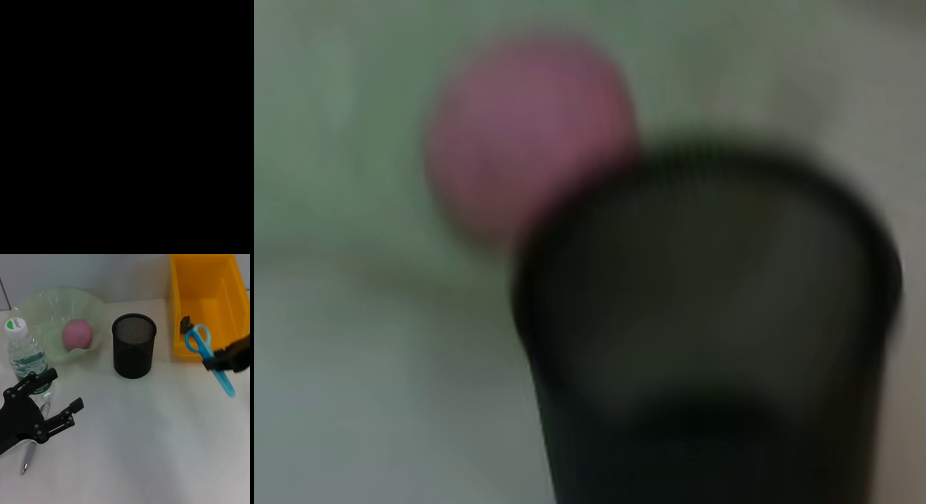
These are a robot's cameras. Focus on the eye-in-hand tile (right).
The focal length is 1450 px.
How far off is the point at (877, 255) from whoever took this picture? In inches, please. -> 12.4 in.
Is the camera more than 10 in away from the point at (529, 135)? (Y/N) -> Y.
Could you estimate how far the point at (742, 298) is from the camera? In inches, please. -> 13.5 in.
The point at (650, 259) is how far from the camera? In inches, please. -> 13.7 in.
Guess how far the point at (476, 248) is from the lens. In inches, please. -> 17.4 in.
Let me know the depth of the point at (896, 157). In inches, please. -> 18.8 in.
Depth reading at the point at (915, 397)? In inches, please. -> 16.5 in.
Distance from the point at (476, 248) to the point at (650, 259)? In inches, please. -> 4.1 in.
